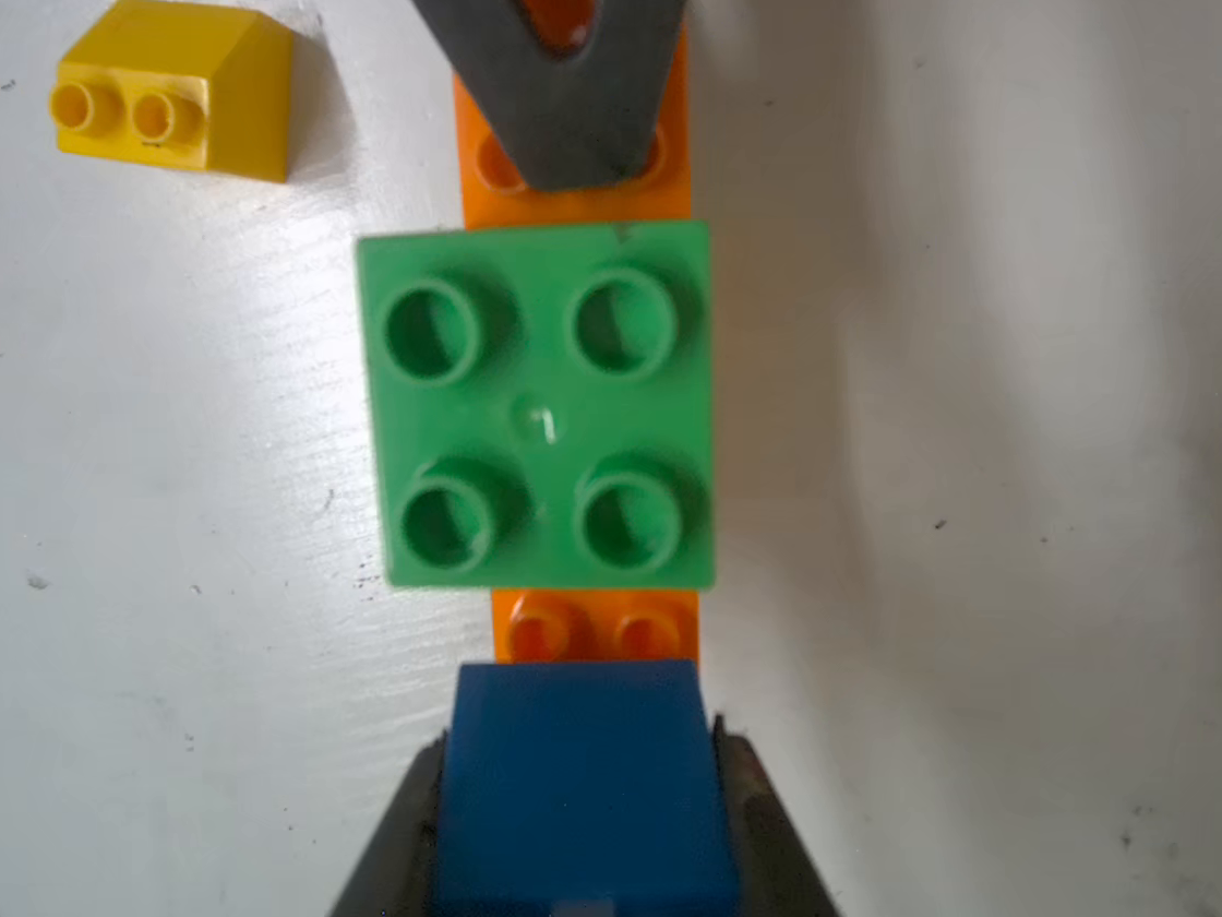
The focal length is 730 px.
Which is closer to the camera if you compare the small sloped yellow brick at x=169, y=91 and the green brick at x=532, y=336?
The green brick is the nearer one.
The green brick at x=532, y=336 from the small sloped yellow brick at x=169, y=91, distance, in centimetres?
Best guess: 9.8 centimetres.
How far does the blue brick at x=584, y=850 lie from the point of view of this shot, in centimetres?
The depth is 7.5 centimetres.
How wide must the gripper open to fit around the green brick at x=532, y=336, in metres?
Around 0.038 metres across.
